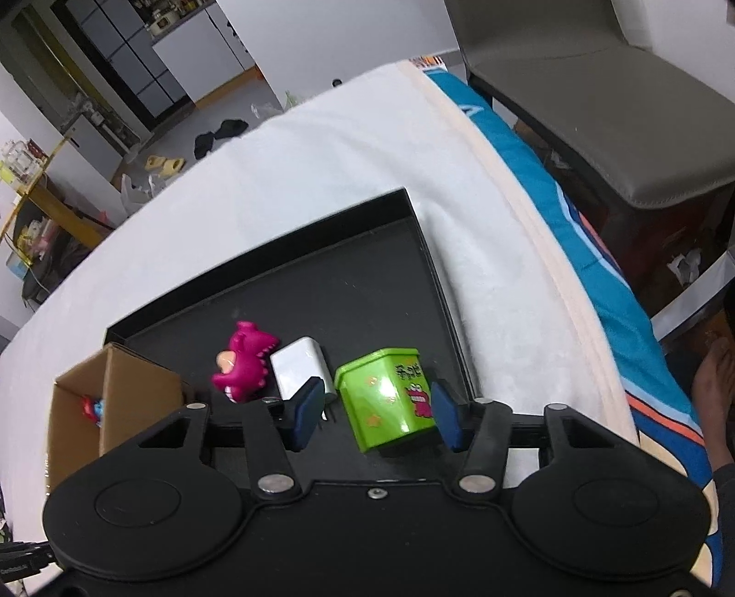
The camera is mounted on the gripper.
The distance between the camera and the white charger at (301, 367) comes out to 23.0 centimeters.
From the lens, the grey chair at (597, 110) is about 31.1 centimeters away.
From the viewpoint of this photo, the green box at (386, 397) is 17.4 centimeters away.
Between the tray at (321, 280) and the point at (413, 394), the one more in the foreground is the point at (413, 394).
Measured point to point, the white charger at (301, 367) and the grey chair at (597, 110) are 43.9 centimeters apart.
Along the depth axis, the point at (103, 211) lies beyond the point at (527, 384) by 113.4 centimeters.
